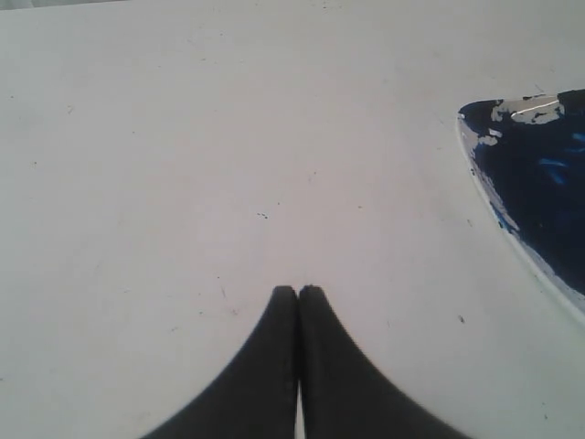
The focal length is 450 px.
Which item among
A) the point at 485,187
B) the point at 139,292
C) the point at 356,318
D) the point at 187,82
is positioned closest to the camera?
the point at 356,318

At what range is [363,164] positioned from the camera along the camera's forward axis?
13.94 inches

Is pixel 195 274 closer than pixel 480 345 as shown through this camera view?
No

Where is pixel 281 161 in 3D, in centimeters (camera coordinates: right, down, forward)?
(-0.8, -3.1, 36.3)

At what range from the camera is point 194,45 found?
52.5 cm

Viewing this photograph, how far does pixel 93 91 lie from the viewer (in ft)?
1.52

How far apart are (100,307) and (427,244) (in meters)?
0.21

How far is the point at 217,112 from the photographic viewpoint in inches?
16.59

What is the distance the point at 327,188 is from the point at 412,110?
12.7cm

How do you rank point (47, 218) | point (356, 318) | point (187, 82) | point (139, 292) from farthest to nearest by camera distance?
point (187, 82)
point (47, 218)
point (139, 292)
point (356, 318)

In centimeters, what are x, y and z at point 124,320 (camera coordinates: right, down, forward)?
(-9.8, 7.1, 26.7)

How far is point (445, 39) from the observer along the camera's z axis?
49.4 cm

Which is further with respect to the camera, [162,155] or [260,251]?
[162,155]

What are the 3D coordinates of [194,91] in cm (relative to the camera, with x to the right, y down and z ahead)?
(-9.8, -10.9, 45.3)

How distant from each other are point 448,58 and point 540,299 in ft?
0.94

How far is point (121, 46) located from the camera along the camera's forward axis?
0.54 m

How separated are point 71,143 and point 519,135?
0.37m

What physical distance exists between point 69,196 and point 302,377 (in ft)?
1.02

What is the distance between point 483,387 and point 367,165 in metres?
0.18

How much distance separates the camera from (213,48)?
51.7 cm

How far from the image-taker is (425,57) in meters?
0.47

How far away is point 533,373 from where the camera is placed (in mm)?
230

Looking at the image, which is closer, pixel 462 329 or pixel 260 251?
pixel 462 329
